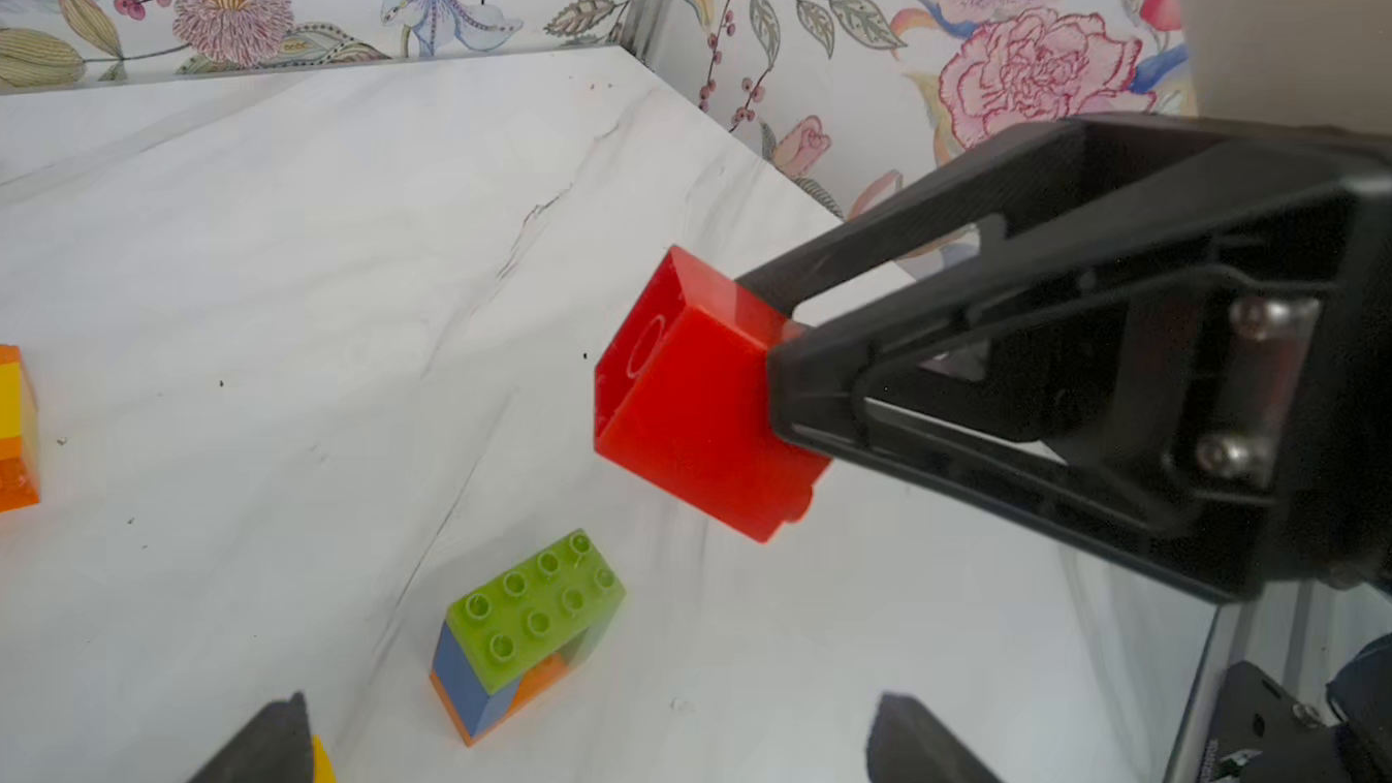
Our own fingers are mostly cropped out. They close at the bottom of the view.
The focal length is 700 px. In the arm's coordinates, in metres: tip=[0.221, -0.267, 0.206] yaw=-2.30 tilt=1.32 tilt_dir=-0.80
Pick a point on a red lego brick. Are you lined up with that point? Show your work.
Red lego brick: pixel (681, 373)
Spot straight below the gripper: below the picture
Offset right in the picture ≈ 0.008 m
Offset up in the picture ≈ 0.046 m
Picture right, in the arm's axes = (cos(yaw), sin(yaw)) = (cos(-2.30), sin(-2.30)) = (-0.666, -0.746)
Picture up, in the arm's axes = (-sin(yaw), cos(yaw)) = (0.746, -0.666)
Move = offset right * picture right + offset up * picture up = 0.008 * (-0.666, -0.746) + 0.046 * (0.746, -0.666) = (0.029, -0.037) m
Goal = tip + move = (0.221, -0.267) + (0.029, -0.037) = (0.250, -0.304) m
Distance to move = sqrt(0.029^2 + (-0.037)^2) = 0.047 m
Lined up (within 0.02 m)? 0.047 >= 0.02, so no
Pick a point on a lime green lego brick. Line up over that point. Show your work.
Lime green lego brick: pixel (557, 592)
Spot straight below the gripper: below the picture
Offset right in the picture ≈ 0.026 m
Offset up in the picture ≈ 0.102 m
Picture right, in the arm's axes = (cos(yaw), sin(yaw)) = (cos(-2.30), sin(-2.30)) = (-0.666, -0.746)
Picture up, in the arm's axes = (-sin(yaw), cos(yaw)) = (0.746, -0.666)
Move = offset right * picture right + offset up * picture up = 0.026 * (-0.666, -0.746) + 0.102 * (0.746, -0.666) = (0.059, -0.087) m
Goal = tip + move = (0.221, -0.267) + (0.059, -0.087) = (0.280, -0.354) m
Distance to move = sqrt(0.059^2 + (-0.087)^2) = 0.105 m
Lined up before moving (within 0.02 m)? 0.105 >= 0.02, so no
